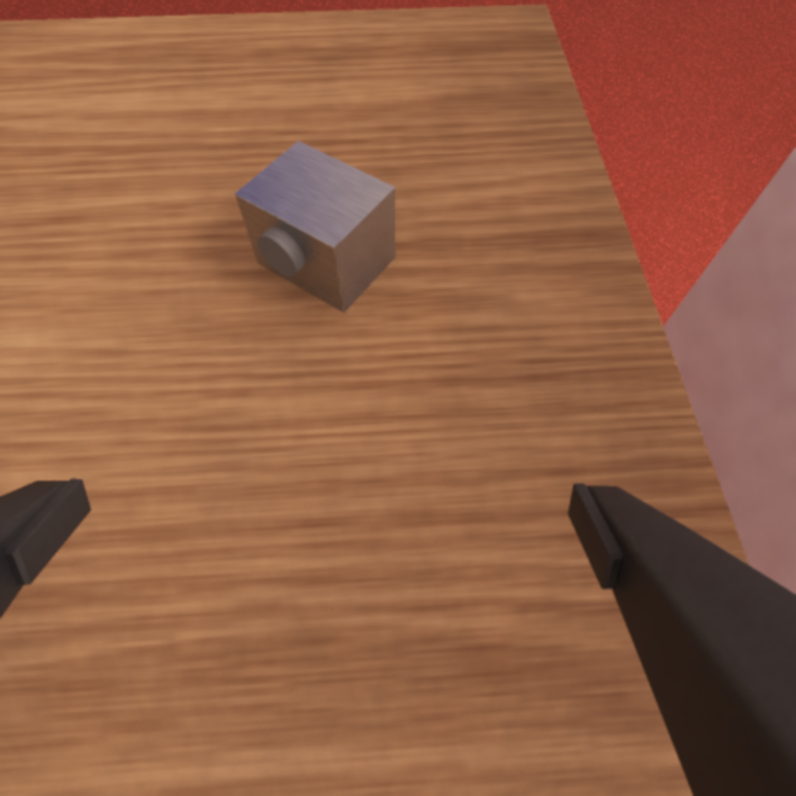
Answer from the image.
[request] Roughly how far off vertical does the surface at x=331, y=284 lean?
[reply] 0 degrees
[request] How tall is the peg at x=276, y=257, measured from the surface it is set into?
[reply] 7 millimetres
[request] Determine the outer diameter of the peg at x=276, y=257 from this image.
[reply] 25 millimetres
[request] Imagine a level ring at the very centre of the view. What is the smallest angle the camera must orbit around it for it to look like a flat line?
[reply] 62 degrees
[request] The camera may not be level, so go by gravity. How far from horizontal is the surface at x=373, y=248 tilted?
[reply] 90 degrees
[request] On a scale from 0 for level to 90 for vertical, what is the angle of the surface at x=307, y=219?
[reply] 0 degrees
